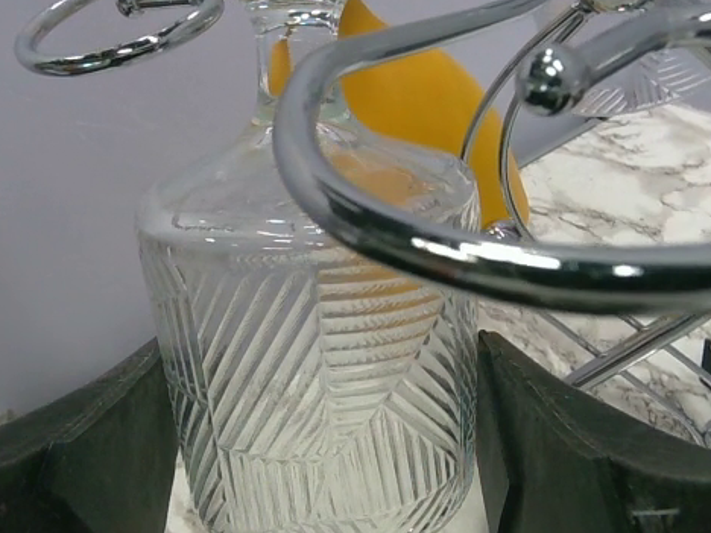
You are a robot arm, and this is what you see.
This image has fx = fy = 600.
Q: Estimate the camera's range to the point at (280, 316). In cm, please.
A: 10
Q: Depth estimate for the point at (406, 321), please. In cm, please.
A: 10
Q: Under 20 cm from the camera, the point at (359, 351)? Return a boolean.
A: true
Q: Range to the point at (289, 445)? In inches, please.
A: 4
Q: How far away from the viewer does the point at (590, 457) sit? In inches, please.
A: 3
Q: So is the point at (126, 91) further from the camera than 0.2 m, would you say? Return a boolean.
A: true
